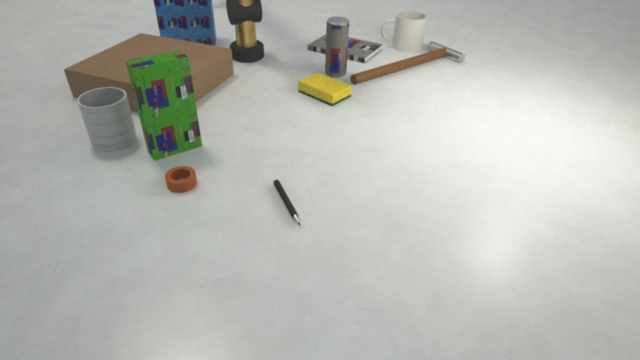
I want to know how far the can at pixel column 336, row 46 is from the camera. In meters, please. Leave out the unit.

1.054

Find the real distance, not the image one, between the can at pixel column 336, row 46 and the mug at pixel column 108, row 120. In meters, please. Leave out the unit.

0.530

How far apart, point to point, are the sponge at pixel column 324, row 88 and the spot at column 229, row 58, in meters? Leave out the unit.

0.254

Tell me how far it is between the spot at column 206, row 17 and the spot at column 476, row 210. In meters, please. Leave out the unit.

0.886

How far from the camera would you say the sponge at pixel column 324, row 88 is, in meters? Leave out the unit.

0.989

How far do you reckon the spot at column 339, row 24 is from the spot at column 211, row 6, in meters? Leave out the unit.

0.410

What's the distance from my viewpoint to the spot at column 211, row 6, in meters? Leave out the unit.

1.224

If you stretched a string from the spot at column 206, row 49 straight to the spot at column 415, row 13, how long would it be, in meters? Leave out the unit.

0.590

